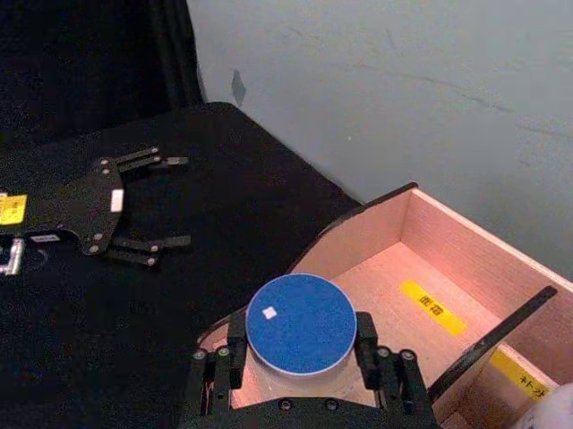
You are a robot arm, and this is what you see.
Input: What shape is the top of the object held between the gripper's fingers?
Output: Round, like a disc
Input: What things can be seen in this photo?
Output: A blue-topped round object held in a gripper, an open box with yellow labels, another black gripper, a black cloth and a pale wall.
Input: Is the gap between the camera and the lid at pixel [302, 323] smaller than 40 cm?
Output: yes
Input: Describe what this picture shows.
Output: A black gripper holds a round object with a blue top over a light-coloured divided box, with another robot gripper resting over a black surface on the left.
